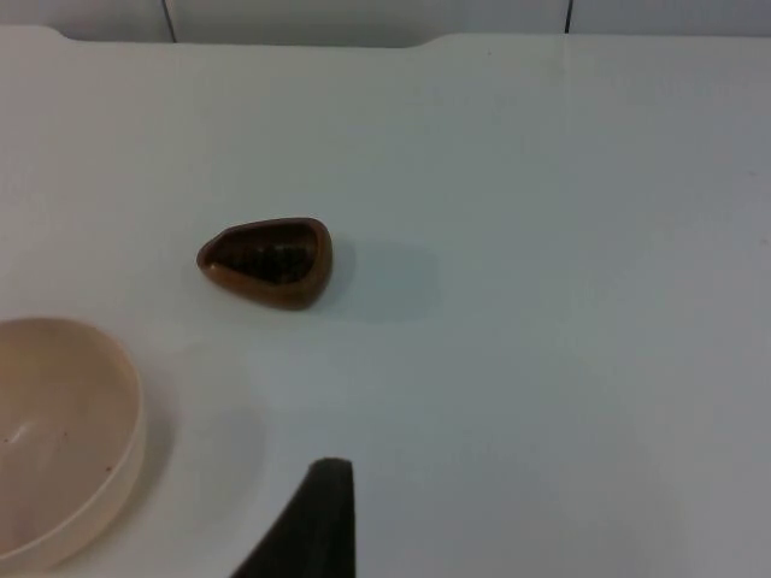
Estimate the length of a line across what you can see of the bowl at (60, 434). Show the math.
True span ≈ 12.6 cm
Edges: (72, 320), (72, 553)
Apparent span = 553 - 320 = 233 px
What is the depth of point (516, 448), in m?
0.431
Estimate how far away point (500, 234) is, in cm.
54.7
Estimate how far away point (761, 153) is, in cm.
59.4
